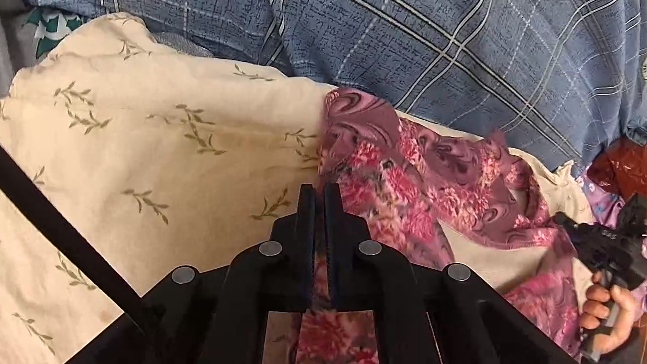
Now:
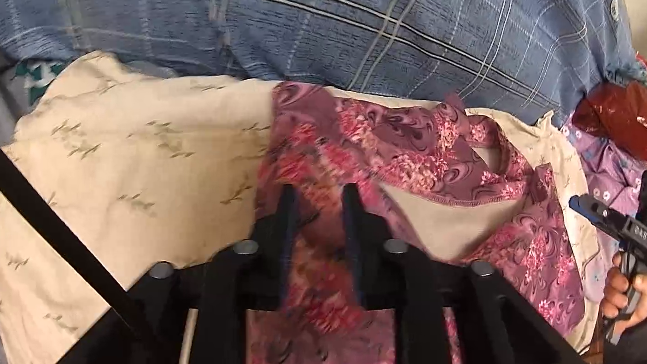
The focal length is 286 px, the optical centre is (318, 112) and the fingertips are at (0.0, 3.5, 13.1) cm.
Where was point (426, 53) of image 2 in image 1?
[480, 83]
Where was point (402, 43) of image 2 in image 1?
[460, 68]
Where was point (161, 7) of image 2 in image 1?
out of view
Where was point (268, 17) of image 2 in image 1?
[332, 11]
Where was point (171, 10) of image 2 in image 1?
out of view
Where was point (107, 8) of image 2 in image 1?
out of view
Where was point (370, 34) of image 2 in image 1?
[431, 53]
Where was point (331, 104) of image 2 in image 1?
[395, 122]
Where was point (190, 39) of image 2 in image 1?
[237, 19]
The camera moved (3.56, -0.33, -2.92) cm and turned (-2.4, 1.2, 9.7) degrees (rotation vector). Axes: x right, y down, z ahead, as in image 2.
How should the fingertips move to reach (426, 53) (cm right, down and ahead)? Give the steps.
Same point in image 1: (480, 83)
Lens distortion: too large to triangulate
Depth by eye ≈ 29.4 cm
Right of the camera ≈ 11.9 cm
Down from the camera ≈ -6.5 cm
Offset = (right, down, depth) - fingertips = (11.9, -6.5, 29.4) - (0.0, 3.5, 13.1) = (11.9, -10.0, 16.3) cm
Between the fingers? no
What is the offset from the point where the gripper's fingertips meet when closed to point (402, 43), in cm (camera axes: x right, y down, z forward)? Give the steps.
Same point in image 1: (460, 68)
Lens distortion: too large to triangulate
Depth by eye ≈ 27.9 cm
Right of the camera ≈ 8.7 cm
Down from the camera ≈ -7.1 cm
Offset = (right, down, depth) - fingertips = (8.7, -7.1, 27.9) - (0.0, 3.5, 13.1) = (8.7, -10.6, 14.8) cm
Between the fingers? no
